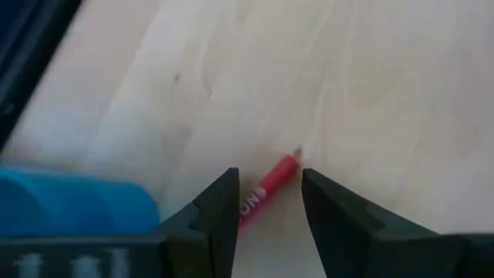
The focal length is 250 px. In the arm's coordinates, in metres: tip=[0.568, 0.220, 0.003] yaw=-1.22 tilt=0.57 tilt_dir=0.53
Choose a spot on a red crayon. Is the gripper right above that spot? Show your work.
Red crayon: pixel (275, 181)
Spot straight below the gripper: (270, 179)
Error right in the picture ≈ 0.002 m
Error up in the picture ≈ -0.001 m
Picture right, in the arm's axes = (cos(yaw), sin(yaw)) = (cos(-1.22), sin(-1.22)) = (0.344, -0.939)
Picture up, in the arm's axes = (-sin(yaw), cos(yaw)) = (0.939, 0.344)
Move = error right × picture right + error up × picture up = 0.002 × (0.344, -0.939) + (-0.001) × (0.939, 0.344) = (0.000, -0.002) m
Target = tip + move = (0.568, 0.220) + (0.000, -0.002) = (0.568, 0.218) m
Length of the move = √(0.000² + (-0.002)²) = 0.002 m
Lined up (within 0.02 m)? 0.002 < 0.02, so yes
